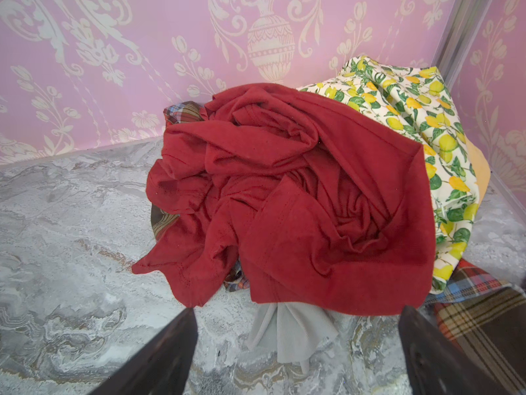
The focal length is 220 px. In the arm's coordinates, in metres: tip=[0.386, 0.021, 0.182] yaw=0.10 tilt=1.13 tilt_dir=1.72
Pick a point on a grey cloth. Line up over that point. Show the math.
Grey cloth: pixel (291, 331)
Going straight down, the gripper lands at: (311, 351)
Error right in the picture ≈ -0.020 m
Error up in the picture ≈ 0.015 m
Picture right, in the arm's axes = (cos(yaw), sin(yaw)) = (cos(0.10), sin(0.10)) = (0.995, 0.100)
Picture up, in the arm's axes = (-sin(yaw), cos(yaw)) = (-0.100, 0.995)
Move = error right × picture right + error up × picture up = -0.020 × (0.995, 0.100) + 0.015 × (-0.100, 0.995) = (-0.021, 0.013) m
Target = tip + move = (0.386, 0.021) + (-0.021, 0.013) = (0.365, 0.034) m
Distance to move = √((-0.021)² + 0.013²) = 0.025 m
Lined up to begin with (within 0.02 m)? 0.025 ≥ 0.02, so no
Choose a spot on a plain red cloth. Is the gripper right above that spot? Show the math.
Plain red cloth: pixel (293, 184)
Going straight down, the gripper lands at: (311, 351)
Error right in the picture ≈ -0.008 m
Error up in the picture ≈ 0.124 m
Picture right, in the arm's axes = (cos(yaw), sin(yaw)) = (cos(0.10), sin(0.10)) = (0.995, 0.100)
Picture up, in the arm's axes = (-sin(yaw), cos(yaw)) = (-0.100, 0.995)
Move = error right × picture right + error up × picture up = -0.008 × (0.995, 0.100) + 0.124 × (-0.100, 0.995) = (-0.020, 0.123) m
Target = tip + move = (0.386, 0.021) + (-0.020, 0.123) = (0.366, 0.144) m
Distance to move = √((-0.020)² + 0.123²) = 0.125 m
Lined up (within 0.02 m)? 0.125 ≥ 0.02, so no
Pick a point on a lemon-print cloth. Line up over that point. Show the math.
Lemon-print cloth: pixel (402, 96)
Going straight down, the gripper lands at: (311, 351)
Error right in the picture ≈ 0.151 m
Error up in the picture ≈ 0.278 m
Picture right, in the arm's axes = (cos(yaw), sin(yaw)) = (cos(0.10), sin(0.10)) = (0.995, 0.100)
Picture up, in the arm's axes = (-sin(yaw), cos(yaw)) = (-0.100, 0.995)
Move = error right × picture right + error up × picture up = 0.151 × (0.995, 0.100) + 0.278 × (-0.100, 0.995) = (0.122, 0.292) m
Target = tip + move = (0.386, 0.021) + (0.122, 0.292) = (0.508, 0.313) m
Distance to move = √(0.122² + 0.292²) = 0.316 m
Lined up to begin with (within 0.02 m)? 0.316 ≥ 0.02, so no
